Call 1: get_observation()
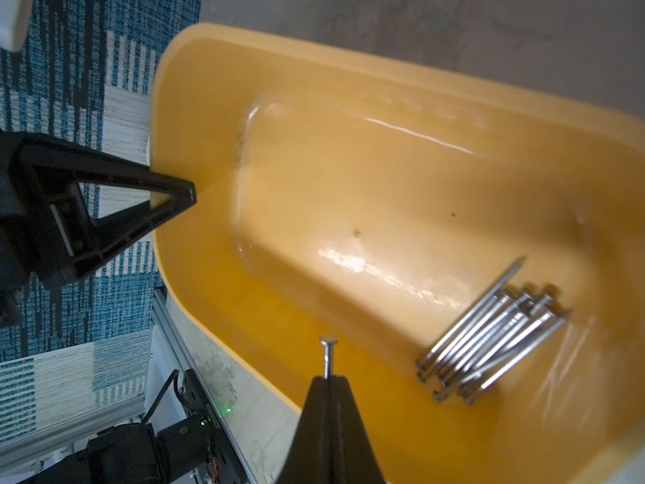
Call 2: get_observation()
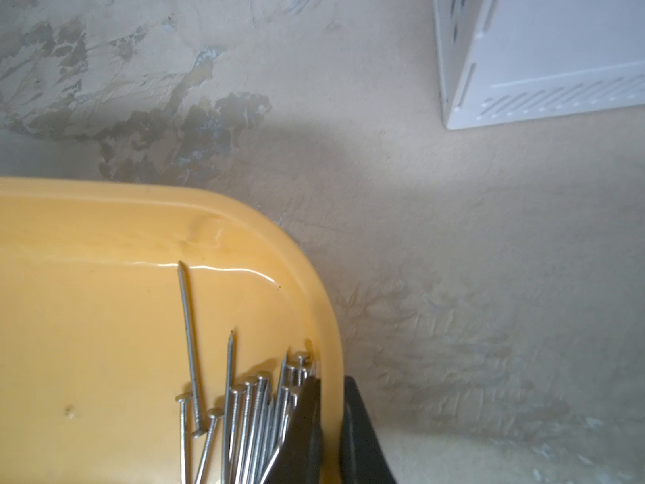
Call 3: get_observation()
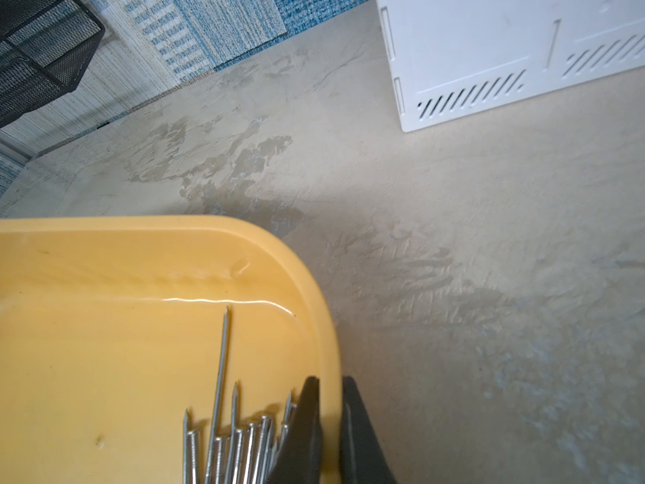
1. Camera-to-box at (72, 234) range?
That's 0.143 metres.
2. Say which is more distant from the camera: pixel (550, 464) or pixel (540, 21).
Pixel (540, 21) is the more distant one.
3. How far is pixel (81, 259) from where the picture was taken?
Roughly 0.154 metres.
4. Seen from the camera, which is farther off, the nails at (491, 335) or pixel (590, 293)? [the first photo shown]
It would be the nails at (491, 335).
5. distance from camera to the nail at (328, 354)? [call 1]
About 0.095 metres.
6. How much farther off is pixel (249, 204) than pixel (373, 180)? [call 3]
It's 0.040 metres farther away.
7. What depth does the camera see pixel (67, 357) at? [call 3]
Estimated at 0.168 metres.
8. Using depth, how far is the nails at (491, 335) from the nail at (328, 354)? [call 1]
Roughly 0.113 metres.
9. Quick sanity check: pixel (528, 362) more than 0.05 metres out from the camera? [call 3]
yes
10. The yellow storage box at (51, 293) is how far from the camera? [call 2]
I'd say 0.152 metres.
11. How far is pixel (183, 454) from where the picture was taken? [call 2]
Roughly 0.133 metres from the viewpoint.
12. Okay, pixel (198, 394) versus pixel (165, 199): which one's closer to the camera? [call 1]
Pixel (165, 199) is the nearer one.
